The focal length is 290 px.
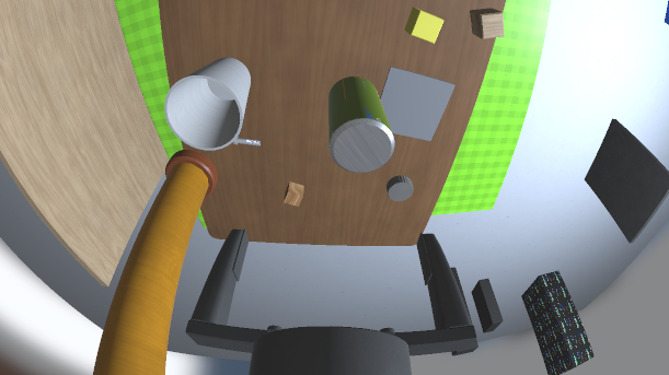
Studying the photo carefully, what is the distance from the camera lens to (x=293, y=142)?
16.70 inches

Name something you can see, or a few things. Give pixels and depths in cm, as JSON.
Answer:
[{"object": "cap", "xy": [400, 188], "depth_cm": 46.8}, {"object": "block", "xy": [293, 194], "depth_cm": 45.9}, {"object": "bolt", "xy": [246, 141], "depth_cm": 40.9}, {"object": "can", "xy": [358, 126], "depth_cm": 27.0}, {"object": "cube", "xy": [424, 25], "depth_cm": 28.4}, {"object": "cup", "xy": [209, 104], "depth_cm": 34.8}]

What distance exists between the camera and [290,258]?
2.003 meters

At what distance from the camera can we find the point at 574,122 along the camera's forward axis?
128.0 cm

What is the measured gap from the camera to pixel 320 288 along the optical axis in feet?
7.551

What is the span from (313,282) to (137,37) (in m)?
2.163

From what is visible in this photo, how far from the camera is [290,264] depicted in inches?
80.73

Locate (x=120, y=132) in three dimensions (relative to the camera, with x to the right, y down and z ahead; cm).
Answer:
(-48.3, -12.2, 53.7)

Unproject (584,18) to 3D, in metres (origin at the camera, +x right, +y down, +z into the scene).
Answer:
(1.191, -0.812, 0.876)

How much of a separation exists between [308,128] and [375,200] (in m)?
0.181

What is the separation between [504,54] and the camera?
1.080 ft

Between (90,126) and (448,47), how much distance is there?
64.3 cm

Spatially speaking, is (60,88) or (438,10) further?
(60,88)

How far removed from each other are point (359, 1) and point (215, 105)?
0.730 feet

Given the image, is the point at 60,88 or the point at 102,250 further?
the point at 102,250

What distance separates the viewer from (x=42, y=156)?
12.34 inches

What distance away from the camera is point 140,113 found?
611 millimetres

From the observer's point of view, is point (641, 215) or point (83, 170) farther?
point (641, 215)
